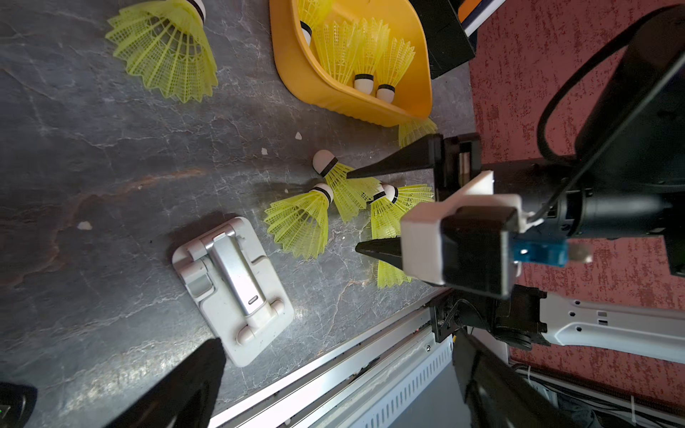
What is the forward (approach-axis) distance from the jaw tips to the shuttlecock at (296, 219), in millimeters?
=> 162
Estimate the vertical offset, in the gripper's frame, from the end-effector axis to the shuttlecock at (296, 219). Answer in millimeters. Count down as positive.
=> 33
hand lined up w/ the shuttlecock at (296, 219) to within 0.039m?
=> No
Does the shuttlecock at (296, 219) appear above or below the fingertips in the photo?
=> Above
